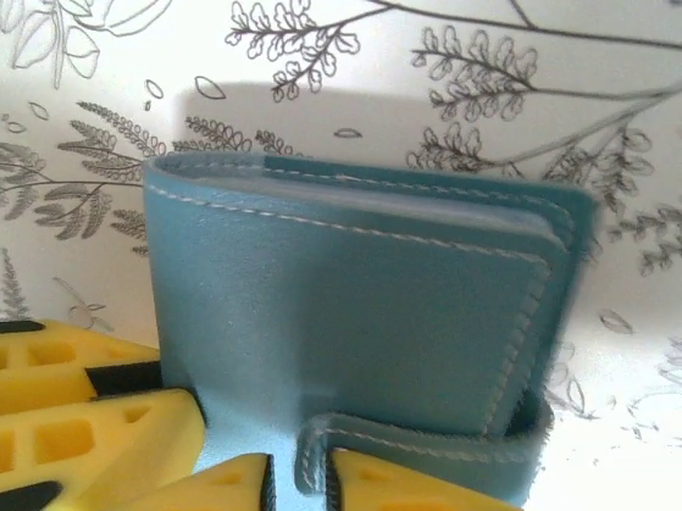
(1) How far apart sideways are the gripper tips and the card holder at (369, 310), and in what direction?
Solution: Right 11 mm
(2) In the wrist image, what vertical offset does the card holder have from the end effector's pointing axis?
Solution: Up 36 mm
